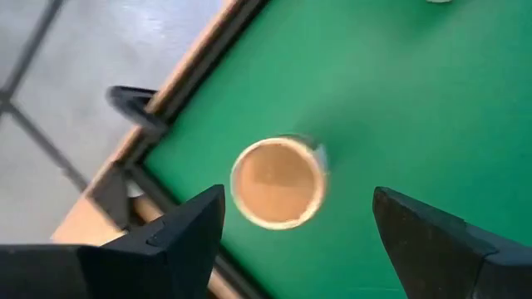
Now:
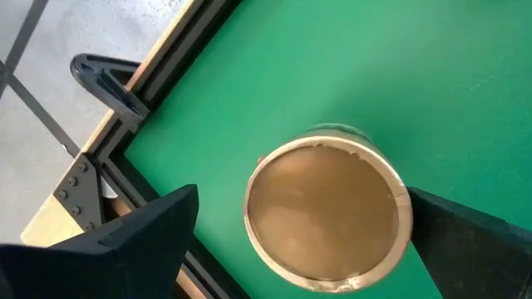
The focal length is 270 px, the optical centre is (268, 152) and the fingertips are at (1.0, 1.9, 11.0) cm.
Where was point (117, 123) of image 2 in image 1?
[140, 137]
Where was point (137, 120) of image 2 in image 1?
[157, 133]
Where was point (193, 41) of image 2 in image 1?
[203, 72]
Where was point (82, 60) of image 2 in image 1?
[117, 90]
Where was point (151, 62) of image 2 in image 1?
[169, 89]
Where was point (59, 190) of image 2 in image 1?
[91, 193]
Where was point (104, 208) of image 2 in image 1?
[129, 206]
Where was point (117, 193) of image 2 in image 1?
[140, 193]
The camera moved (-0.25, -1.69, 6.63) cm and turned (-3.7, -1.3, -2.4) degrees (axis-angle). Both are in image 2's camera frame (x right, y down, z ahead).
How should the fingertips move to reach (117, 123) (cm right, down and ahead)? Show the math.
Same point in image 1: (140, 137)
Lens distortion: small
Without the rotation = (140, 137) rotated by (3.7, 1.3, 2.4) degrees = (148, 114)
Disparity in x = 148 - 117 = 31 px
Pixels from centre = 148 - 268 = -120 px
Depth = (focal length × move right - pixels from centre × move ahead) / disparity = (270 × (-0.25) - (-120) × 6.63) / 31 = (-67.5 - (-795.6)) / 31 = 728.1 / 31 = 23.5 cm
Right of the camera ≈ -13.3 cm
Down from the camera ≈ -2.6 cm
From the fingertips = (right, down, depth) - fingertips = (-13.3, -2.6, 23.5) - (1.0, 1.9, 11.0) = (-14.3, -4.5, 12.5) cm
Between the fingers? no
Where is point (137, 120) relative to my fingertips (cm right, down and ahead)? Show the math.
Same point in image 1: (157, 133)
Lens distortion: small
Without the rotation = (157, 133) rotated by (3.7, 1.3, 2.4) degrees = (165, 111)
Disparity in x = 165 - 137 = 28 px
Pixels from centre = 165 - 268 = -103 px
Depth = (focal length × move right - pixels from centre × move ahead) / disparity = (270 × (-0.25) - (-103) × 6.63) / 28 = (-67.5 - (-682.89)) / 28 = 615.39 / 28 = 22.0 cm
Right of the camera ≈ -10.8 cm
Down from the camera ≈ -2.7 cm
From the fingertips = (right, down, depth) - fingertips = (-10.8, -2.7, 22.0) - (1.0, 1.9, 11.0) = (-11.8, -4.6, 11.0) cm
Between the fingers? no
